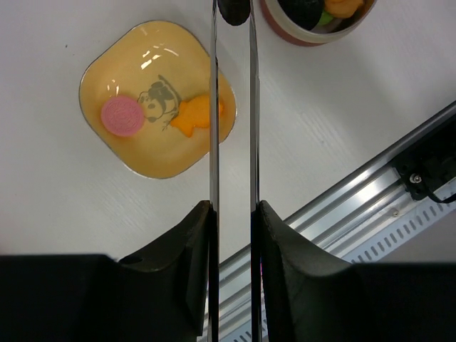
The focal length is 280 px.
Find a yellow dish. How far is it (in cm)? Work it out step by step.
Position in the image: (157, 65)
Edge pixels: (111, 46), (204, 154)
Apparent span = sqrt((204 - 111)^2 + (154 - 46)^2) = 143 px
Physical span: about 14.5 cm
Distance from the camera = focal length * physical span / apparent span = 280 * 14.5 / 143 = 28.4 cm
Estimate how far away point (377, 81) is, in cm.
33.4
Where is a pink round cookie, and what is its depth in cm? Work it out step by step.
Position in the image: (122, 114)
Edge pixels: (101, 116), (143, 116)
Apparent span = 143 - 101 = 42 px
Physical span: about 4.4 cm
Distance from the camera = focal length * physical span / apparent span = 280 * 4.4 / 42 = 29.3 cm
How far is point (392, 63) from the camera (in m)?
0.330
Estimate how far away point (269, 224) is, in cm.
10.8
